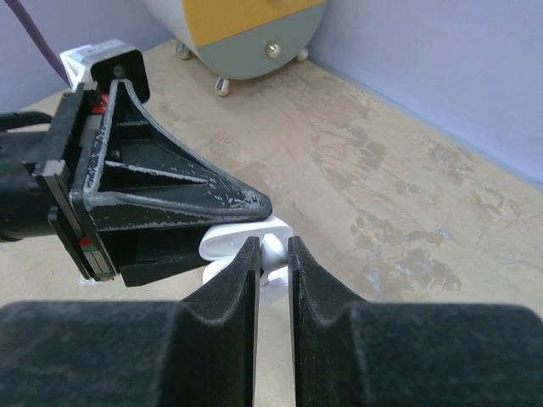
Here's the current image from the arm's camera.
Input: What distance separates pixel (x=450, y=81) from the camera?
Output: 44.6 cm
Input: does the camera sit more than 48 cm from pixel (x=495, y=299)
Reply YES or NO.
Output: NO
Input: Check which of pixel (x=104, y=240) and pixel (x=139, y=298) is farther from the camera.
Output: Pixel (x=139, y=298)
